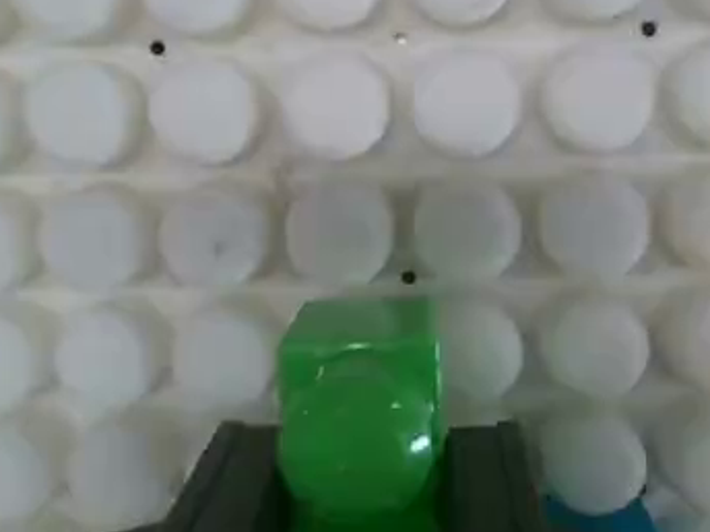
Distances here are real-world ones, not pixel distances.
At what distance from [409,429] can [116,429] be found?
121mm

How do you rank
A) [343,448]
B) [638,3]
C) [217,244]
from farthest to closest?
[217,244] → [638,3] → [343,448]

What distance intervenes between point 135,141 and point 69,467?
90 mm

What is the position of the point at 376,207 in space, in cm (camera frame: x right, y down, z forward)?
(0.6, -1.5, 19.6)

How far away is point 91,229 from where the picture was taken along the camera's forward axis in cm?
20.7

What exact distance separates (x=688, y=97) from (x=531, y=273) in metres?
0.06

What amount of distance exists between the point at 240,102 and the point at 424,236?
0.181 feet

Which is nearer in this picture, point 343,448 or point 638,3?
point 343,448

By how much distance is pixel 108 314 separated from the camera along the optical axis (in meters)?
0.21

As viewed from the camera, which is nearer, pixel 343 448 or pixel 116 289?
pixel 343 448

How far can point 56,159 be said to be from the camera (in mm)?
203

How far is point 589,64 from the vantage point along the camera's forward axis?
0.593ft

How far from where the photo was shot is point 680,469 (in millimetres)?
203

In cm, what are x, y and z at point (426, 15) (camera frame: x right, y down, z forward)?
(1.7, -5.9, 18.5)

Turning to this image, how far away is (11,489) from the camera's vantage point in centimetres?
22.5

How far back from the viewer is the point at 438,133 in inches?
7.43

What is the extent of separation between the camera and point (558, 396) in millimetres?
207

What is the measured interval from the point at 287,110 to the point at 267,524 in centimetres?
10.4

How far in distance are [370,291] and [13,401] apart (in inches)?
3.93

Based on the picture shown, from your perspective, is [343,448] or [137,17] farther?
[137,17]

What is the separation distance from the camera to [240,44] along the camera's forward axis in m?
0.20

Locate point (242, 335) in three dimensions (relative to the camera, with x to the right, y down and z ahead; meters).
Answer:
(-0.028, 0.017, 0.209)

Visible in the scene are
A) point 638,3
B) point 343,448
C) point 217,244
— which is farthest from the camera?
point 217,244
